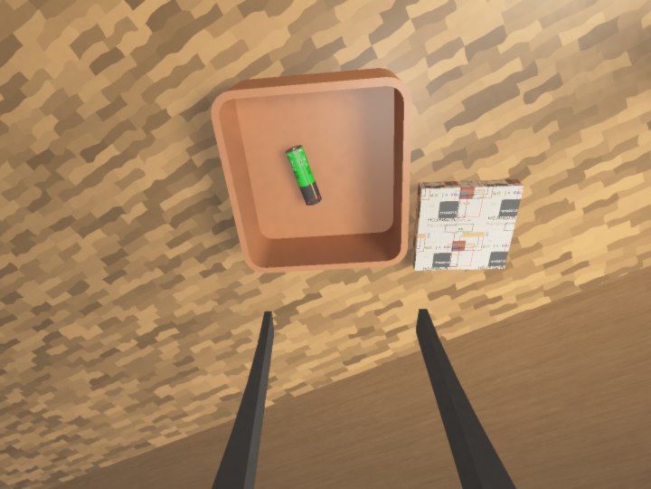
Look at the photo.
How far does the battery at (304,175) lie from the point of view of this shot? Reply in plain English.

That's 44.3 centimeters.

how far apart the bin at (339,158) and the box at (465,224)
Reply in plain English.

Best guess: 17.7 centimeters.

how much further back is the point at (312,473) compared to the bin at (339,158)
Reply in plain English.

Roughly 184.5 centimeters.

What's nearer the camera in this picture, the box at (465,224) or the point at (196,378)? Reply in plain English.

The box at (465,224) is closest.

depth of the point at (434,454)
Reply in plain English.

I'd say 216.8 centimeters.

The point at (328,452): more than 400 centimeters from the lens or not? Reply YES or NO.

NO

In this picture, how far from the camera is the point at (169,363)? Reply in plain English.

It's 64.6 centimeters away.

